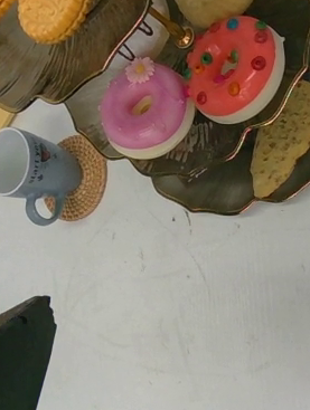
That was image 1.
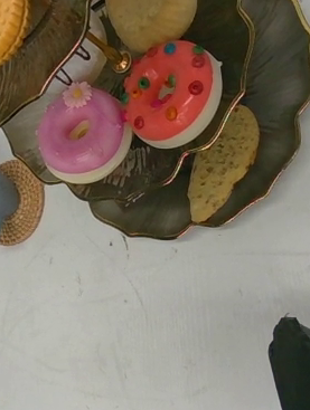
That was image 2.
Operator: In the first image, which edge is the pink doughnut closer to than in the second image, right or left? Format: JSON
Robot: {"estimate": "right"}
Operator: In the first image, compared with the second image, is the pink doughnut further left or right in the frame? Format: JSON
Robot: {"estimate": "right"}
